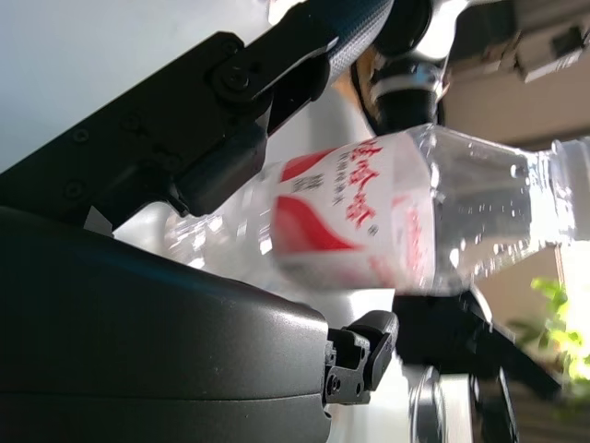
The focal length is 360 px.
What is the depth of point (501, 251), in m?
0.153
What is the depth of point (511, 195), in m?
0.145
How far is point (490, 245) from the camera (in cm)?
15.2
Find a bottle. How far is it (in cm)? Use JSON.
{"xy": [429, 208], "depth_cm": 15.1}
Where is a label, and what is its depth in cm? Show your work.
Position in the image: (353, 225)
Opposite edges: (272, 212), (432, 209)
Apparent size = sqrt((432 - 272)**2 + (212 - 209)**2) = 160 px
Real size ~ 7.8 cm
Distance = focal length * real size / apparent size = 360 * 7.8 / 160 = 17.6 cm
